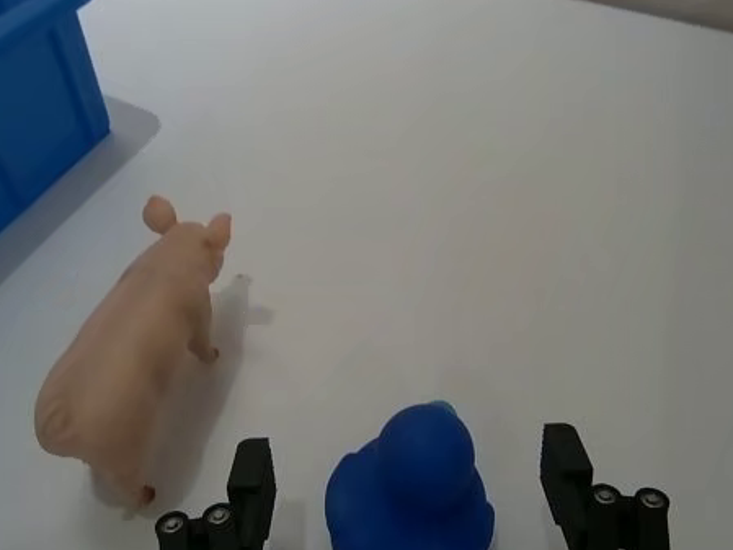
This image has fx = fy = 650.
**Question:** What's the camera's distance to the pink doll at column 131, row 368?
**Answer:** Approximately 16.6 cm.

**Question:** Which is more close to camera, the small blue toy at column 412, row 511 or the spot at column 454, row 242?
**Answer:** The small blue toy at column 412, row 511.

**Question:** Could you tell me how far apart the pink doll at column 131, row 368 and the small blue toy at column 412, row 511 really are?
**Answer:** Approximately 8.0 cm.

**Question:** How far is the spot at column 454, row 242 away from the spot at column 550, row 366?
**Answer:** Approximately 6.7 cm.

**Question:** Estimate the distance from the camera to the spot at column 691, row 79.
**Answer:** Approximately 35.2 cm.

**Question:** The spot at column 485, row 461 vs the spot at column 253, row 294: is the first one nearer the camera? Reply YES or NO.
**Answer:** YES.

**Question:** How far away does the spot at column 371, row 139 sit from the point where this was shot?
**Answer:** Approximately 30.9 cm.

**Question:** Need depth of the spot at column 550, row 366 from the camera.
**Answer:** Approximately 22.6 cm.

